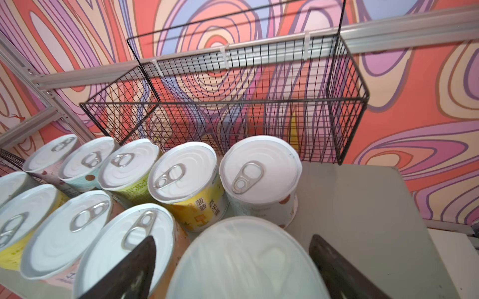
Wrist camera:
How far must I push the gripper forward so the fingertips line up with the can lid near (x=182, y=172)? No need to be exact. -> 3in
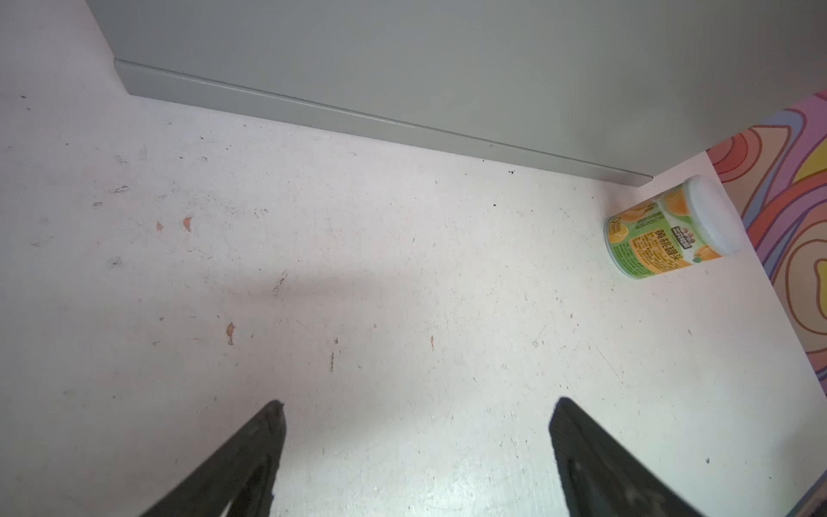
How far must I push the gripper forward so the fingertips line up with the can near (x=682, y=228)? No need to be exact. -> 7in
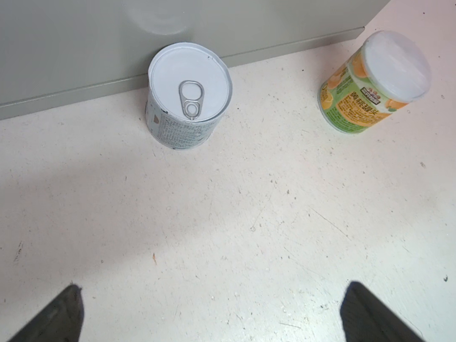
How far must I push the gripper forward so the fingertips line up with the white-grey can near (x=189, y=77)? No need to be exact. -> 7in
